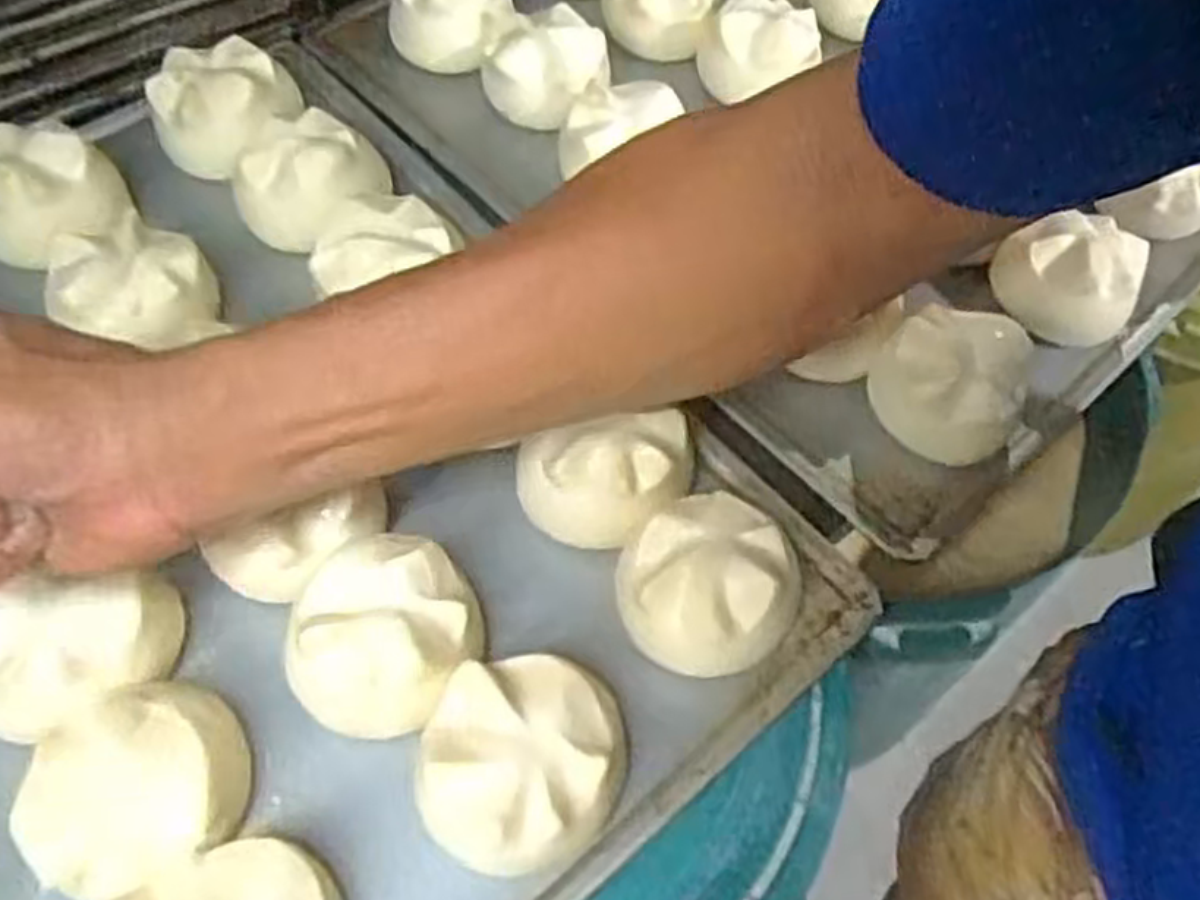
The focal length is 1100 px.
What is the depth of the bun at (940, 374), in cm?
48.7
